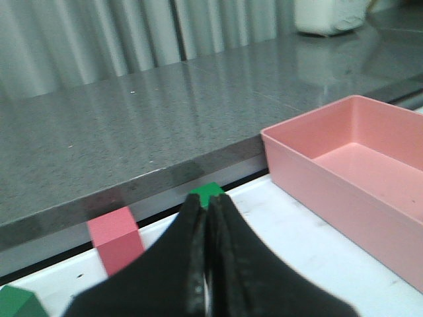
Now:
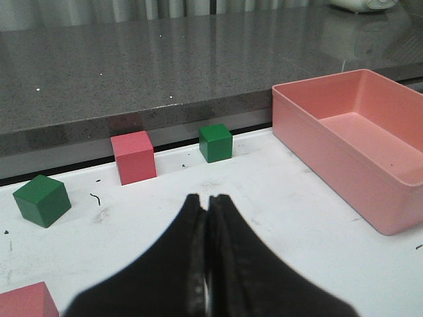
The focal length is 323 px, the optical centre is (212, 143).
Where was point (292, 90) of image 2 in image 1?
[282, 131]
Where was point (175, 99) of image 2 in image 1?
[156, 163]
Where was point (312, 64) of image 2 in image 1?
[297, 98]
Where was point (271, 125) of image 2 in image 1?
[268, 172]
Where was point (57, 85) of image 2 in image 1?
[21, 168]
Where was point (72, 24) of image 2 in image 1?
[37, 94]
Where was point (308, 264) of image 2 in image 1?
out of view
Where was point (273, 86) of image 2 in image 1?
[262, 131]
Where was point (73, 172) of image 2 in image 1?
[47, 270]
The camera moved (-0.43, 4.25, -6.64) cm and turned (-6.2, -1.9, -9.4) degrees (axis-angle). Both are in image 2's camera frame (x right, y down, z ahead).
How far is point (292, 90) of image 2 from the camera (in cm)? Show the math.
In image 1: (282, 131)
Lens distortion: small
With the camera's turn undone = (282, 131) rotated by (6.2, 1.9, 9.4) degrees = (298, 108)
Shift in y = 108 - 90 = 18 px
Pixels from centre = 108 - 143 = -35 px
Depth = (focal length * move down - pixels from centre * move ahead) / shift = (323 * 4.25 - (-35) * (-6.64)) / 18 = (1372.75 - 232.4) / 18 = 1140.35 / 18 = 63.4 cm
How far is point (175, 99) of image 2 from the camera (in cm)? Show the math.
In image 1: (156, 163)
Lens distortion: small
With the camera's turn undone = (156, 163) rotated by (6.2, 1.9, 9.4) degrees = (167, 120)
Shift in y = 120 - 99 = 21 px
Pixels from centre = 120 - 143 = -23 px
Depth = (focal length * move down - pixels from centre * move ahead) / shift = (323 * 4.25 - (-23) * (-6.64)) / 21 = (1372.75 - 152.72) / 21 = 1220.03 / 21 = 58.1 cm
